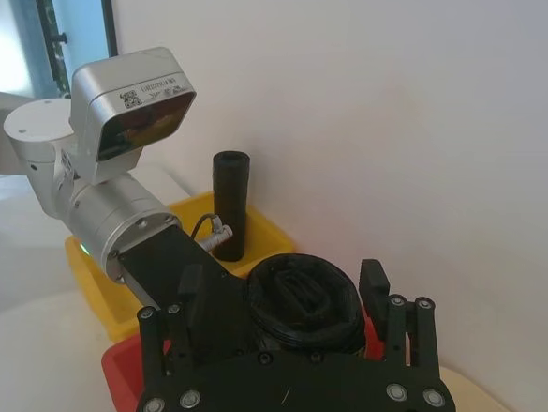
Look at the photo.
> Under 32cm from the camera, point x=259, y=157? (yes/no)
No.
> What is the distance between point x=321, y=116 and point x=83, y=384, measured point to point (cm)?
37.3cm.
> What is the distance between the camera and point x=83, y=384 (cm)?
37.4cm.
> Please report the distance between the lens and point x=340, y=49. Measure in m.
0.347m.
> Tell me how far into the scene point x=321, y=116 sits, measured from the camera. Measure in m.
0.391m.
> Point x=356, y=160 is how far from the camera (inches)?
14.6in.
